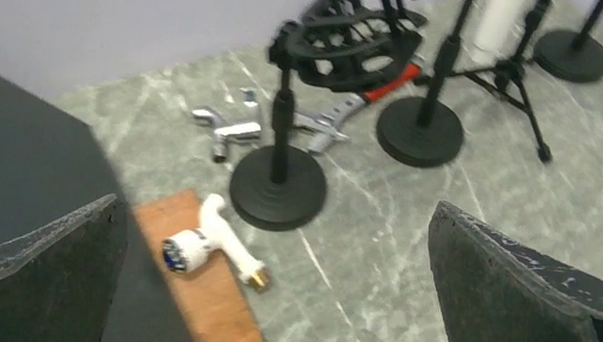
Between the point at x=196, y=199 and the point at x=173, y=245, the one that lies farther from the camera is the point at x=196, y=199.
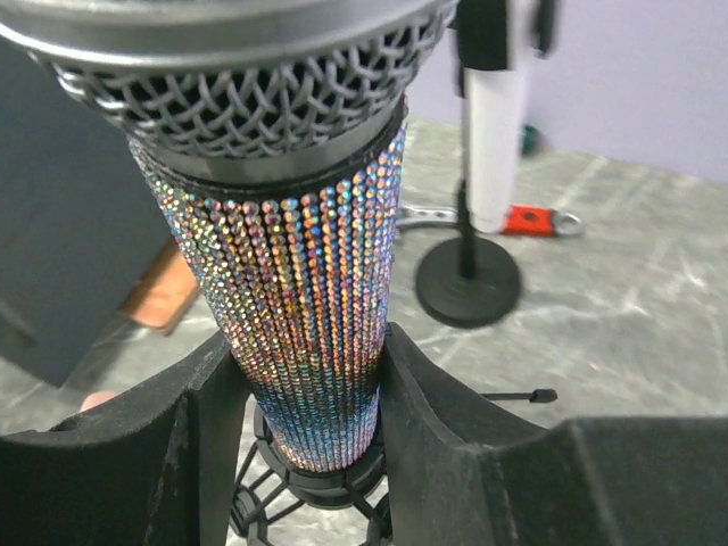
Between the point at x=720, y=203 and the point at x=333, y=407, the one that lies farther from the camera is the point at x=720, y=203.
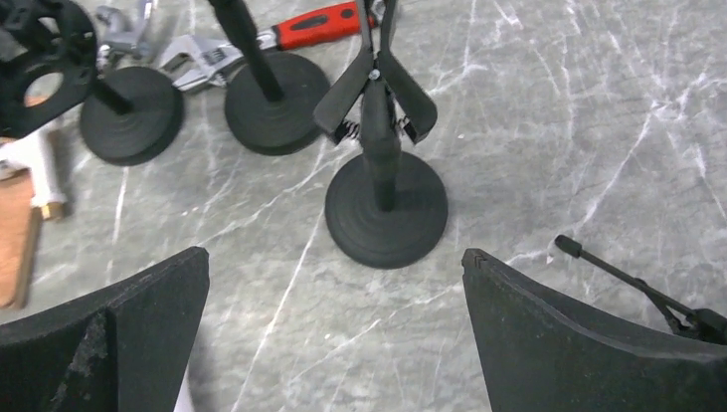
Between the point at x=188, y=209 and the point at x=125, y=309, the one that lies farther from the camera is the point at x=188, y=209.
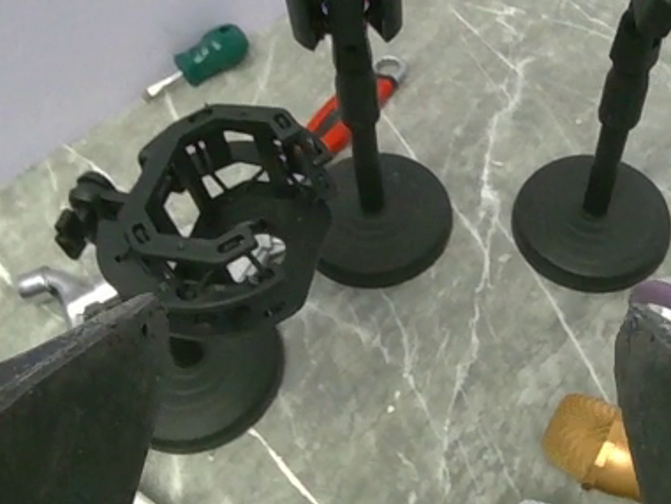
Between the point at x=511, y=62 and the point at x=286, y=383, the one that lies farther from the camera is the point at x=511, y=62.
